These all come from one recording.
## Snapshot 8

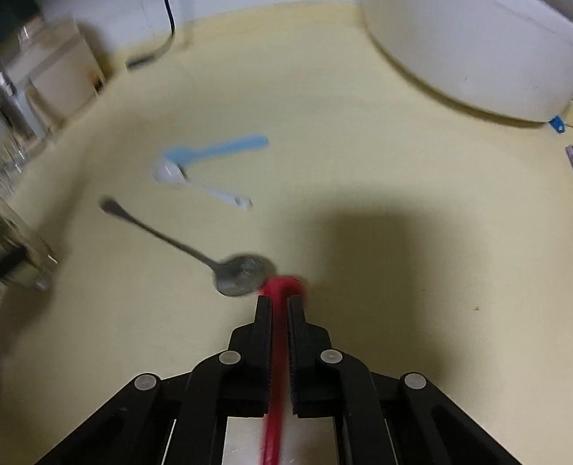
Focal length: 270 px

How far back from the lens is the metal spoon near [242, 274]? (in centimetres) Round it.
17 centimetres
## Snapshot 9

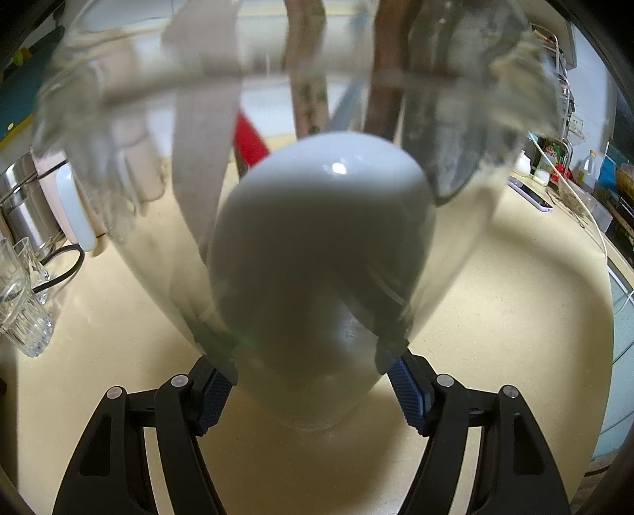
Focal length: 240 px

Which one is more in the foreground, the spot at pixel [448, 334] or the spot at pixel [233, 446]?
The spot at pixel [233, 446]
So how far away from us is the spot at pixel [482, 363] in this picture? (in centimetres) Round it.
14 centimetres
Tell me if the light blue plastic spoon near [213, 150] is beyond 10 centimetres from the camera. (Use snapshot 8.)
Yes
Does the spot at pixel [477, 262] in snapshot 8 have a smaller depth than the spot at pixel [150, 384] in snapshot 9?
No
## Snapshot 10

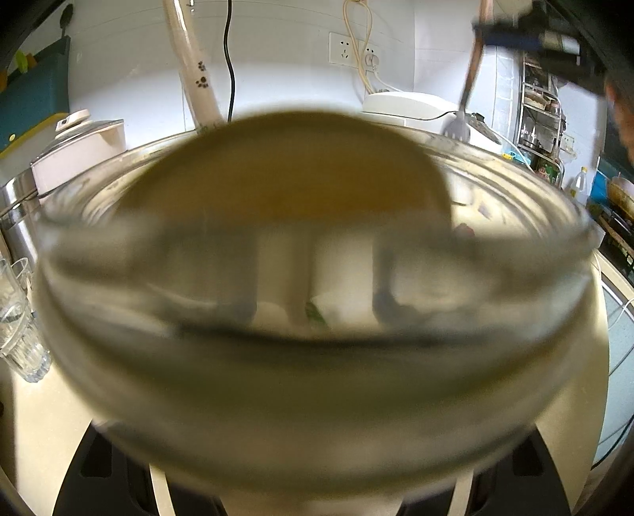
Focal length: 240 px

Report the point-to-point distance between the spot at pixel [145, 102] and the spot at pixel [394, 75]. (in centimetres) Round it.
64 centimetres
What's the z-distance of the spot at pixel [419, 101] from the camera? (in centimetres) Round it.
34 centimetres
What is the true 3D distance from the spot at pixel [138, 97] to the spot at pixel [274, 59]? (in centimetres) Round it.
28 centimetres
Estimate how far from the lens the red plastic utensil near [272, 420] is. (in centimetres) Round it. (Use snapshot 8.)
13 centimetres
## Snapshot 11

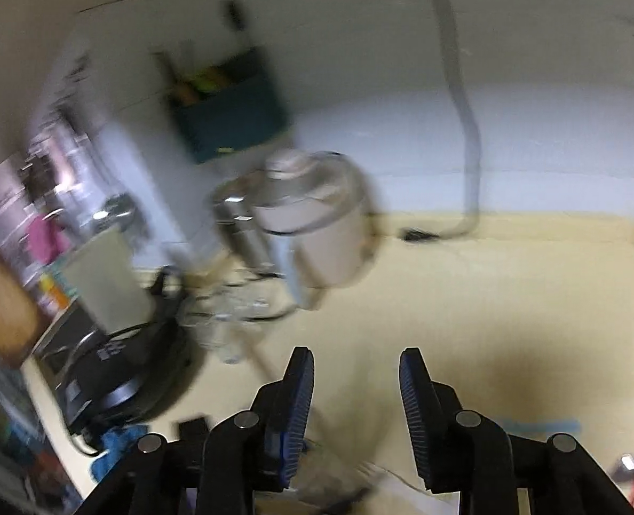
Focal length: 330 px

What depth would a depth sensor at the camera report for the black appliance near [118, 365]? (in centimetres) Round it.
44 centimetres
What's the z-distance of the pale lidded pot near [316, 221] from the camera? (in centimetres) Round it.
48 centimetres
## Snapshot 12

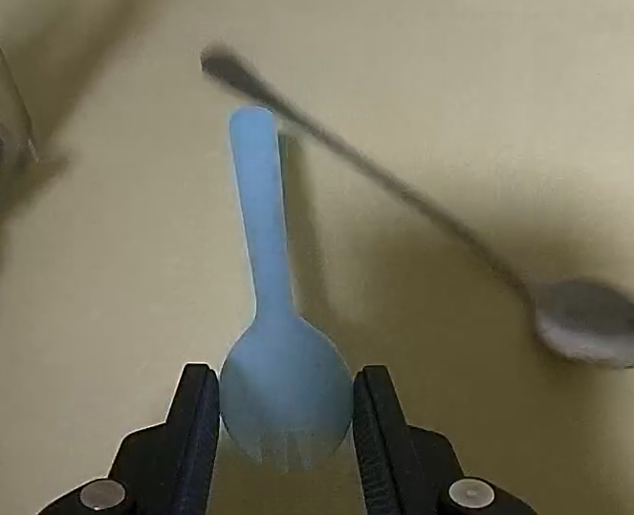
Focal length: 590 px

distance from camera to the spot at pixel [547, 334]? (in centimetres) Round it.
17 centimetres
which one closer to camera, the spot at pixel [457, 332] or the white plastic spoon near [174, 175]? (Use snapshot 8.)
The spot at pixel [457, 332]
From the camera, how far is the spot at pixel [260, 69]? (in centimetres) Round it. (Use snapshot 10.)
36 centimetres
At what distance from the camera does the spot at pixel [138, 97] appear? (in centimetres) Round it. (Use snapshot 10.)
27 centimetres
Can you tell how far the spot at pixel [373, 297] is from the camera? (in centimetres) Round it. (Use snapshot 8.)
16 centimetres
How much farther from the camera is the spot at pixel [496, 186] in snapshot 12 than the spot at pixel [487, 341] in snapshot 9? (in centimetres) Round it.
5 centimetres
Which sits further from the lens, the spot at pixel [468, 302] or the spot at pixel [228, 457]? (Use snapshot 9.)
The spot at pixel [468, 302]
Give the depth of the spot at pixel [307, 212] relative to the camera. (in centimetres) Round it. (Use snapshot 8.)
20 centimetres
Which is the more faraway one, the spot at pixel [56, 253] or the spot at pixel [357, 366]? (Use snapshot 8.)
The spot at pixel [56, 253]
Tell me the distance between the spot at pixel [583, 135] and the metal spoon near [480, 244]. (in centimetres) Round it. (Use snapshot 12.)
7 centimetres
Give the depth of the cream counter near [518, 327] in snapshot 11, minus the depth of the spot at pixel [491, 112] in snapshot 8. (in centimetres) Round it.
15 centimetres
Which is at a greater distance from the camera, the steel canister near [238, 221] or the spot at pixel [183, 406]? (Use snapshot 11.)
The steel canister near [238, 221]
